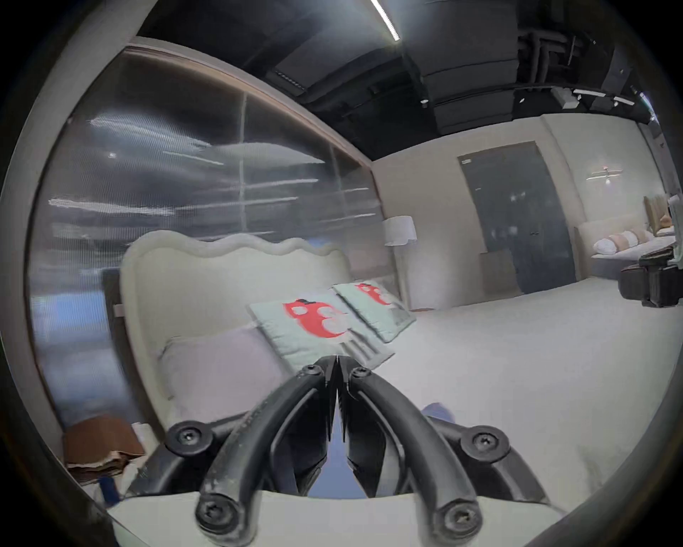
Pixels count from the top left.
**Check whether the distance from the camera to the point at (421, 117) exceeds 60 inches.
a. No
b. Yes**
b

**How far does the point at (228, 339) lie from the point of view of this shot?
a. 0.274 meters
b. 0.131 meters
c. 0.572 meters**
c

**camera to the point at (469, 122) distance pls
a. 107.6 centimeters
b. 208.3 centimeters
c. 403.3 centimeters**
b

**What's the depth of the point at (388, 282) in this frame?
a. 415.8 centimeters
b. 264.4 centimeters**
b

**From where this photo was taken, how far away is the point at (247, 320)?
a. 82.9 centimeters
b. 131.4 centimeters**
a

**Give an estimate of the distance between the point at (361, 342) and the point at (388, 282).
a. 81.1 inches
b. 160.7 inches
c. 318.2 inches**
a

